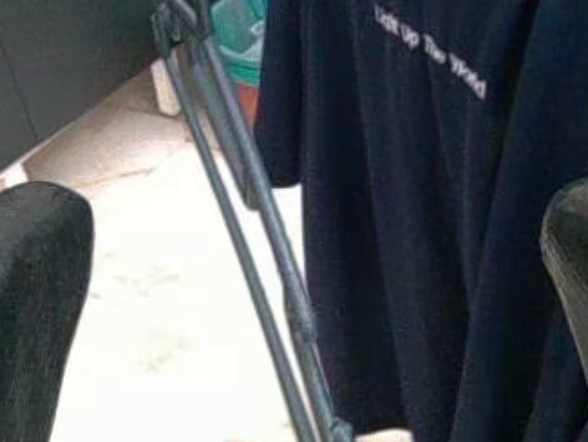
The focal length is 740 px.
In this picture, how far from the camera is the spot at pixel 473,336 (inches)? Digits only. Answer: 16.9
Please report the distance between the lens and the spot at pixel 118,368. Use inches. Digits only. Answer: 40.7
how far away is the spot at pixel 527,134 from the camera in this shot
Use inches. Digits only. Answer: 13.1
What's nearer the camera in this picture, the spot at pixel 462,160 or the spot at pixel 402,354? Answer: spot at pixel 462,160
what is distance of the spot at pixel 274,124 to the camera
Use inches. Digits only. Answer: 23.7
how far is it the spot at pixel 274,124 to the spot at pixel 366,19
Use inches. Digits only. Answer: 6.9
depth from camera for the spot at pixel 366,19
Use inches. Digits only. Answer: 17.5
